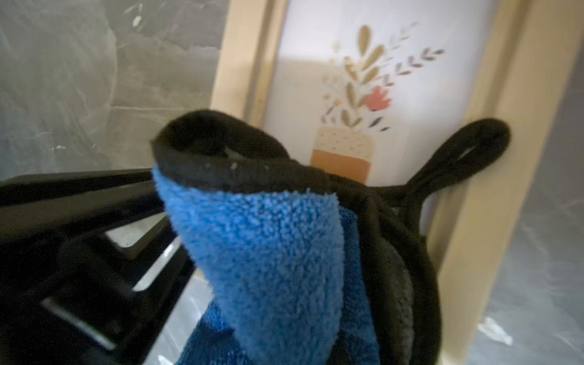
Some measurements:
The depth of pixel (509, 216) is 0.092 meters.
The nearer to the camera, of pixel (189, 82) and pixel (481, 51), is pixel (481, 51).
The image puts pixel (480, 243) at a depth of 0.095 meters.
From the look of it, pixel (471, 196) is 0.092 meters from the camera.
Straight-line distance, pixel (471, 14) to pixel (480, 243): 0.099 meters.
